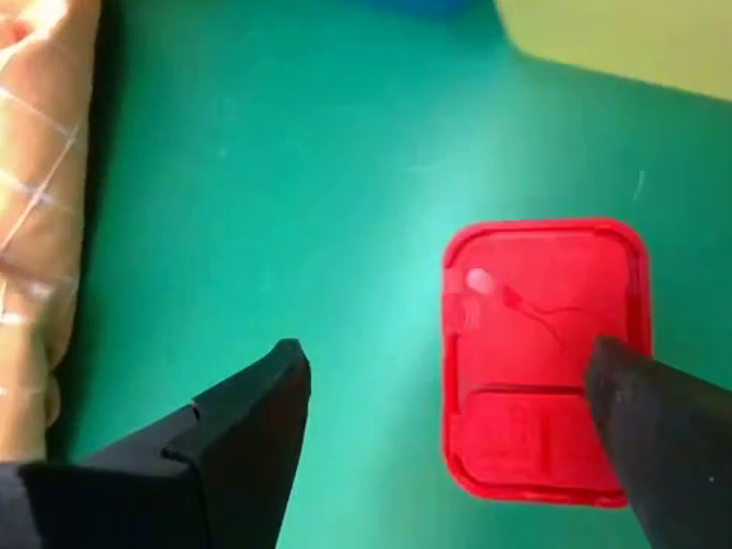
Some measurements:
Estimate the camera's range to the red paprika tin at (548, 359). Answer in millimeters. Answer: 109
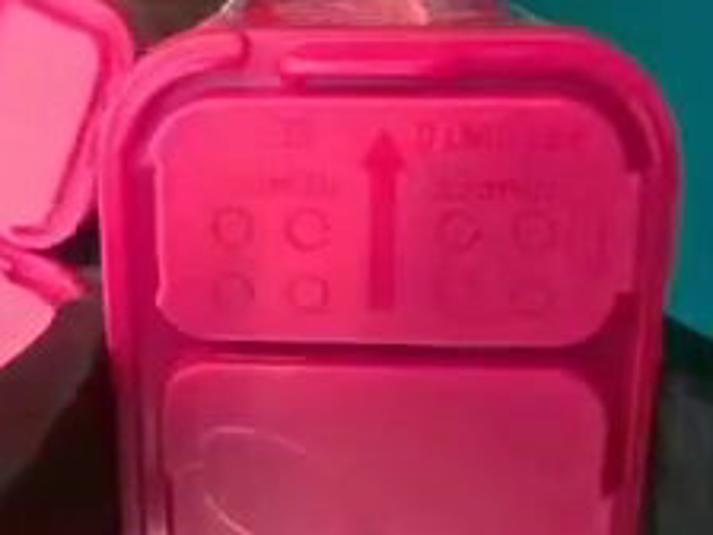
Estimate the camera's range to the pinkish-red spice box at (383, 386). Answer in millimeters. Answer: 88
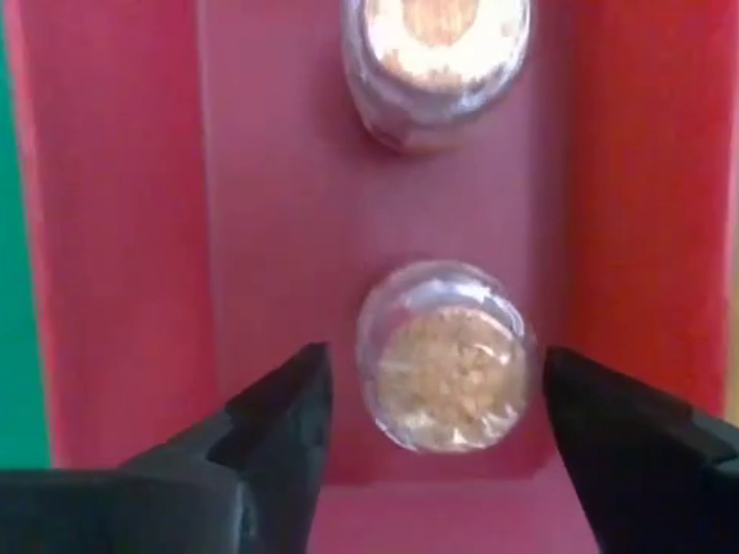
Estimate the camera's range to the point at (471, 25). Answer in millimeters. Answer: 89
